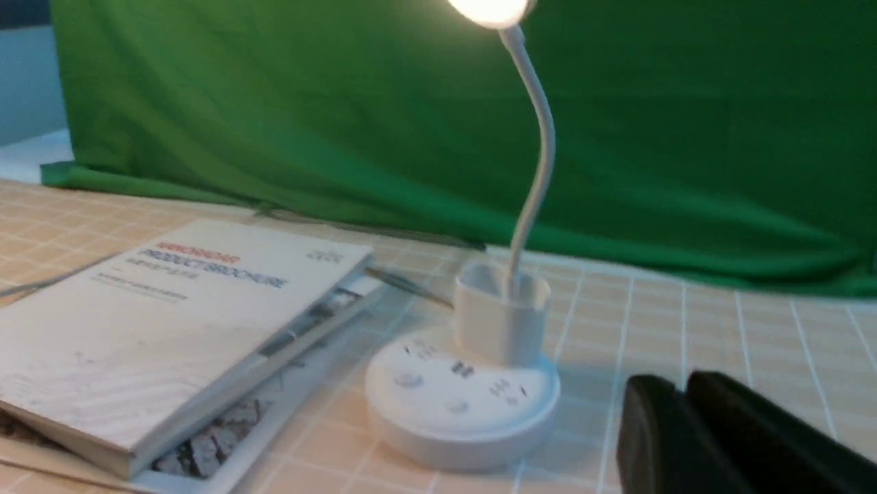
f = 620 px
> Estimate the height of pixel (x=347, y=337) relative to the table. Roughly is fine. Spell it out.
zero centimetres
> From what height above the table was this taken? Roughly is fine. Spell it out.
twenty-nine centimetres
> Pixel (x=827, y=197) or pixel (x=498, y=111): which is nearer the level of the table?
pixel (x=827, y=197)
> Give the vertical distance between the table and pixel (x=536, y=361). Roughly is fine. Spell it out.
three centimetres
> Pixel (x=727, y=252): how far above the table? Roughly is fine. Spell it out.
three centimetres
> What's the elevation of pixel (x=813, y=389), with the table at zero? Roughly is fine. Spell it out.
zero centimetres
